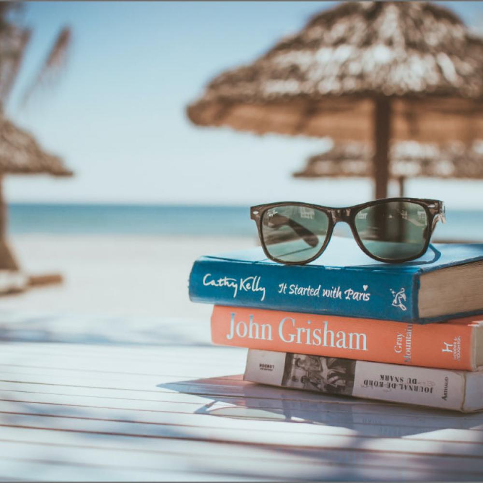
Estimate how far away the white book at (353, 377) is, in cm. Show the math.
Edge pixels: (245, 368), (464, 392)
Actual size ≈ 15.5 cm
Apparent size = sqrt((464 - 245)^2 + (392 - 368)^2) = 220 px
Focal length ≈ 1510 px
Depth = focal length * actual size / apparent size = 1510 * 15.5 / 220 = 106.4 cm
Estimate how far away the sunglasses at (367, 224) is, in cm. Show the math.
Edge pixels: (252, 219), (445, 217)
Actual size ≈ 14.1 cm
Apparent size = sqrt((445 - 252)^2 + (219 - 217)^2) = 193 px
Depth = focal length * actual size / apparent size = 1510 * 14.1 / 193 = 110.3 cm
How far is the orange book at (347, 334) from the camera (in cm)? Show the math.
Edge pixels: (210, 334), (482, 344)
Actual size ≈ 19.3 cm
Apparent size = sqrt((482 - 210)^2 + (344 - 334)^2) = 272 px
Depth = focal length * actual size / apparent size = 1510 * 19.3 / 272 = 107.1 cm
